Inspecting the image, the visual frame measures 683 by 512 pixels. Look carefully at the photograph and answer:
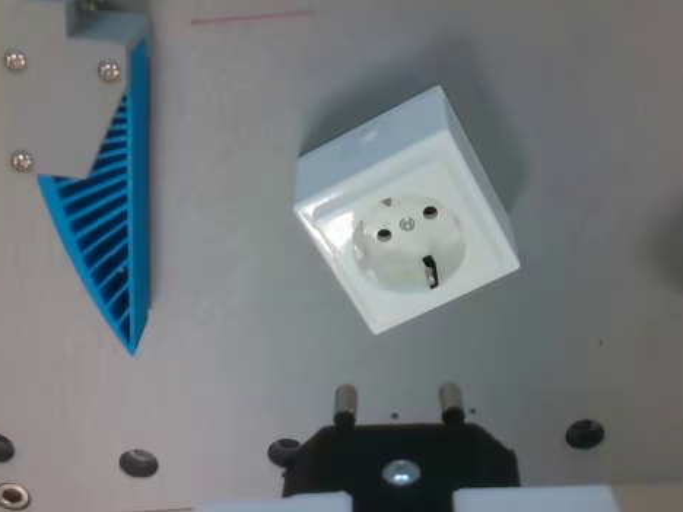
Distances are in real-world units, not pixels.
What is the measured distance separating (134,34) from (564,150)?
0.534 feet

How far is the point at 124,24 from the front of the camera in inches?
12.37

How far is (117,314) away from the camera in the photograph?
350 millimetres

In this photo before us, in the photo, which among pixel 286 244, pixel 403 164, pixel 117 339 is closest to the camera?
pixel 403 164

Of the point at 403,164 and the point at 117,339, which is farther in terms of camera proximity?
the point at 117,339

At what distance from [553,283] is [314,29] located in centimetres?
14.3

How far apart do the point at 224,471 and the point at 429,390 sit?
10.6 centimetres

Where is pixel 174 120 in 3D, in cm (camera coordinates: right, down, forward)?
(-6.2, -5.1, 34.1)

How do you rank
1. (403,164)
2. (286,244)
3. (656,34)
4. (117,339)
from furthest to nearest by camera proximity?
(117,339) > (286,244) > (656,34) > (403,164)

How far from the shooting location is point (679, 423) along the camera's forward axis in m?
0.403

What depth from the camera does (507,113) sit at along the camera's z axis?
33.7cm

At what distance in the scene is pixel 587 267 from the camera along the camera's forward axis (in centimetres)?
36.6

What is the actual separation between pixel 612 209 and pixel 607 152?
0.024 metres

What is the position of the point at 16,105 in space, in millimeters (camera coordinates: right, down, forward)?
(-107, -49, 304)

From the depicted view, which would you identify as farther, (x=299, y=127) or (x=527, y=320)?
(x=527, y=320)

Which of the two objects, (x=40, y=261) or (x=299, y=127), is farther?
(x=40, y=261)

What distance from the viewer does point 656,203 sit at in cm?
35.3

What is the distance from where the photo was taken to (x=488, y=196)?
31.3 cm

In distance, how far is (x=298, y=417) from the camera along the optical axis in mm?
403

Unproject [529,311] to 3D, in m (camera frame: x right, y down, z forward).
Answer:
(0.080, 0.024, 0.376)

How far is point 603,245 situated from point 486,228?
8.0cm

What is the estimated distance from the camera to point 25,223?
366 mm

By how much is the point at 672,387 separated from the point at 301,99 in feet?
0.685
